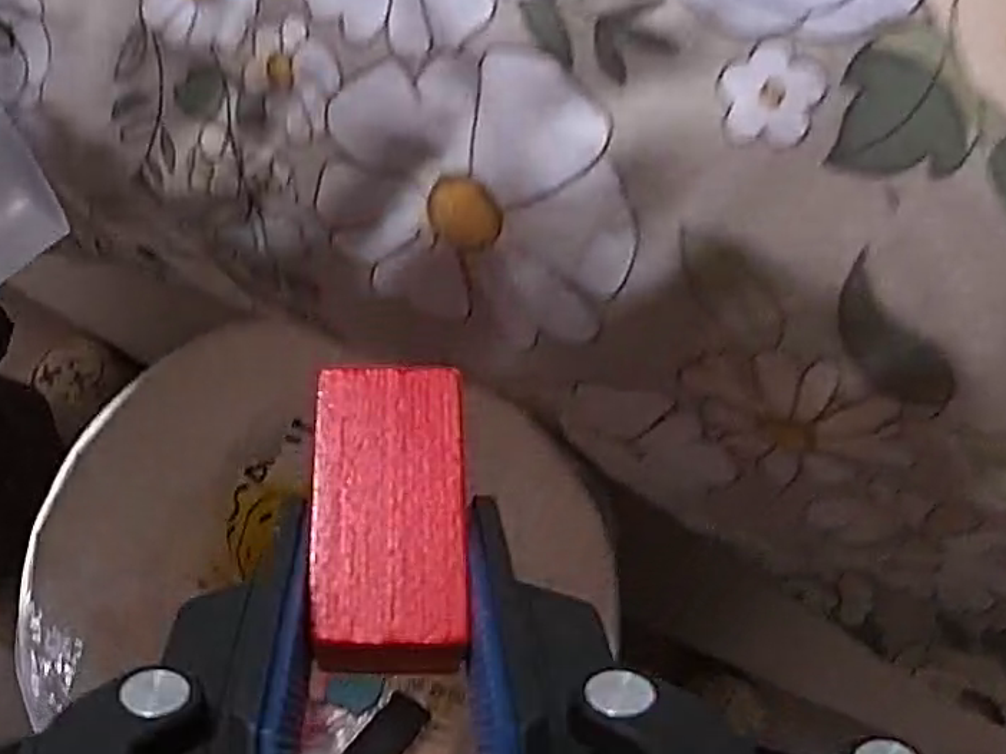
Please estimate the real-world length of the red block at (389, 598), taking its longest visible dimension.
It's 42 mm long.
open gripper how much for the red block at (389, 598)?
roughly 20 mm
how far is it the red block at (389, 598) to the flowery bedspread at (843, 60)
Estimated: 137 mm.
nearer the camera? the flowery bedspread at (843, 60) or the red block at (389, 598)
The red block is closest.
